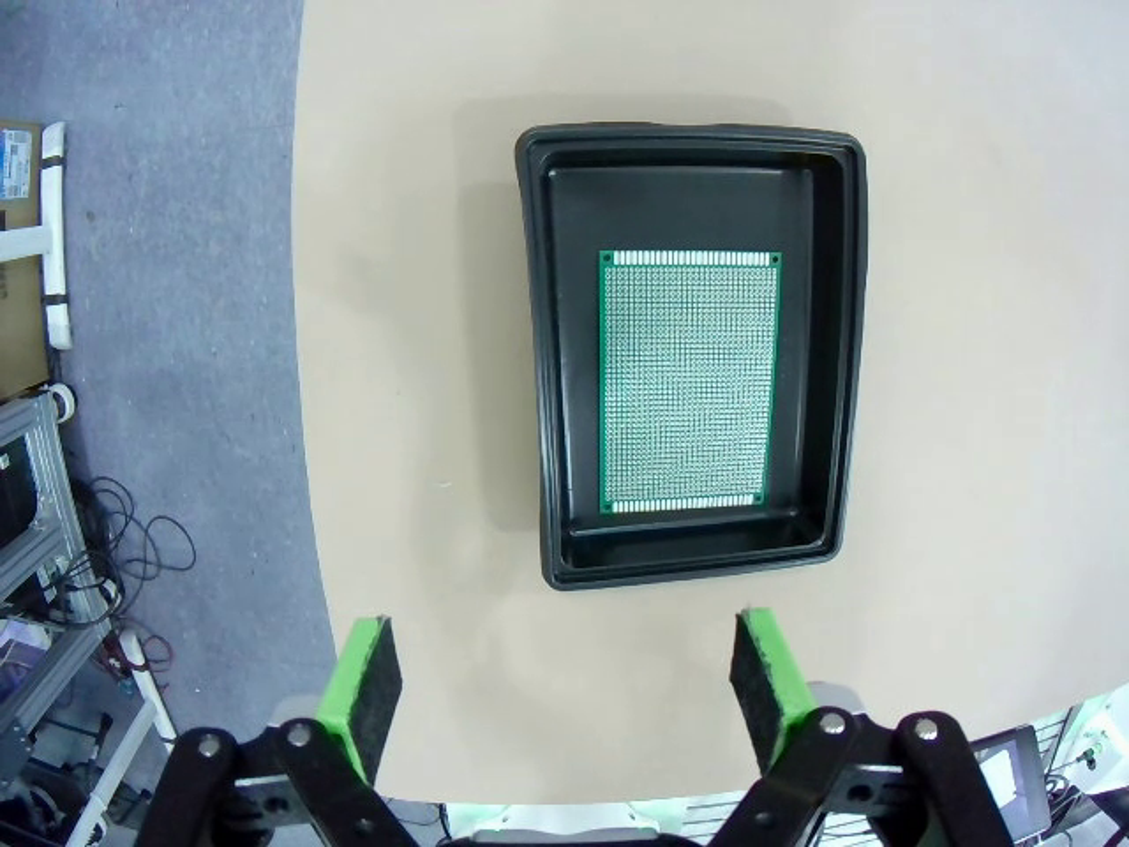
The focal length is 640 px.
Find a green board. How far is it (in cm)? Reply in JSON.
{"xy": [688, 316], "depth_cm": 26.4}
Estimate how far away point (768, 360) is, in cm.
27.2
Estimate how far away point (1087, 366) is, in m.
0.286
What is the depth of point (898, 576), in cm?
32.2
